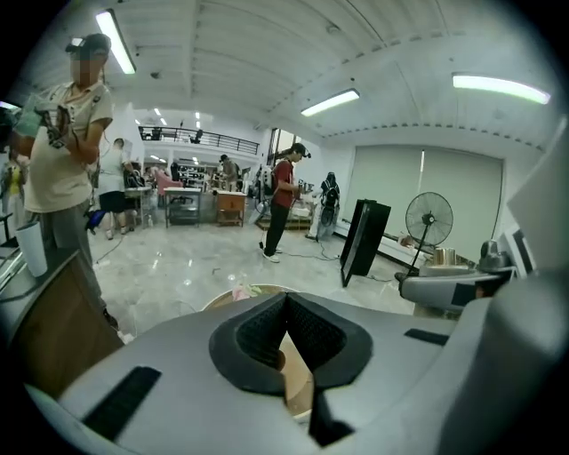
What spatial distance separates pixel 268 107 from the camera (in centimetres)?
240.6

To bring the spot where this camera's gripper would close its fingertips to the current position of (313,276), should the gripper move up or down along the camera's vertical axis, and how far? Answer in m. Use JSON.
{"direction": "down", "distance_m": 0.570}

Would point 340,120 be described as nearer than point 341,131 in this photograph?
Yes

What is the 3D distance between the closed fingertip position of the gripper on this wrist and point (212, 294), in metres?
1.259

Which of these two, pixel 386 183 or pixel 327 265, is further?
pixel 386 183

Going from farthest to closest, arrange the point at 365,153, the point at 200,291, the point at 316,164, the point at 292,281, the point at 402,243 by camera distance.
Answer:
the point at 316,164
the point at 365,153
the point at 402,243
the point at 292,281
the point at 200,291

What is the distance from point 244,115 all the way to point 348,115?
7.611ft

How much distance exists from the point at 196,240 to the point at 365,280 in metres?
2.607

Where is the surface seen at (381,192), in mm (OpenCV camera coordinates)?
(2276, -812, 2724)

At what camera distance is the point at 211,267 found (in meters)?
1.399

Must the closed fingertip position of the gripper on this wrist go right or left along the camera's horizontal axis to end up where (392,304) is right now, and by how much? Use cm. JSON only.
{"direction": "right", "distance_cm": 121.6}

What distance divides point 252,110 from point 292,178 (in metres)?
2.422

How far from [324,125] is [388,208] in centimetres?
281.5

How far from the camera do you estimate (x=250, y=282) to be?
1311mm

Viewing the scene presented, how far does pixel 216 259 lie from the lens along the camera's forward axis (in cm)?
157.9

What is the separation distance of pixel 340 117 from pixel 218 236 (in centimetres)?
355.7

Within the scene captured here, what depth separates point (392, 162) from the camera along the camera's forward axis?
95.43 inches

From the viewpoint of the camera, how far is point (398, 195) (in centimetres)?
242.8

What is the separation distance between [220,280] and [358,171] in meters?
3.751

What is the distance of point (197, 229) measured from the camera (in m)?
2.321

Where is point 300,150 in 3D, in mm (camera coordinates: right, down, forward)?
(191, -944, 1526)

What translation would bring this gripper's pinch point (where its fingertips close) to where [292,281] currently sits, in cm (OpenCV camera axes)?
(6.5, 56.2, 133.1)

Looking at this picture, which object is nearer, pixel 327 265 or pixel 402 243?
pixel 327 265

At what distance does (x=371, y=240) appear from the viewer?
1.553 m

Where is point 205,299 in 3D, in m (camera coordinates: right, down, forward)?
(-0.681, 0.621, 0.967)

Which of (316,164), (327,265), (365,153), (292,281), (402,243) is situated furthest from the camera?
(316,164)

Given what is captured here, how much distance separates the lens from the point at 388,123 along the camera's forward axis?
2.001 metres
